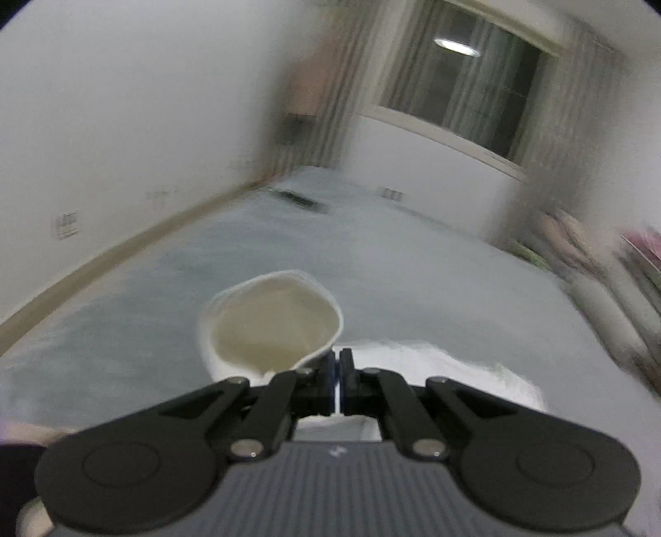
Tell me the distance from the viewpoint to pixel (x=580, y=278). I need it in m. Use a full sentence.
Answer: The camera sees pixel (x=580, y=278) at a depth of 1.20 m.
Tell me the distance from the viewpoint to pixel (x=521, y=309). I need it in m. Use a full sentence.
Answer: The camera sees pixel (x=521, y=309) at a depth of 0.85 m.
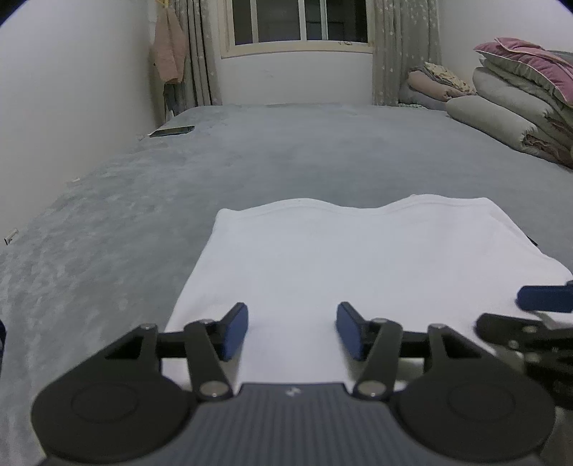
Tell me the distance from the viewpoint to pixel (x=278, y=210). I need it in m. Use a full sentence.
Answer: The camera sees pixel (x=278, y=210) at a depth of 0.27 m.
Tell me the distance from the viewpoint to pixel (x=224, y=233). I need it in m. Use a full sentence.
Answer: The camera sees pixel (x=224, y=233) at a depth of 0.24 m.
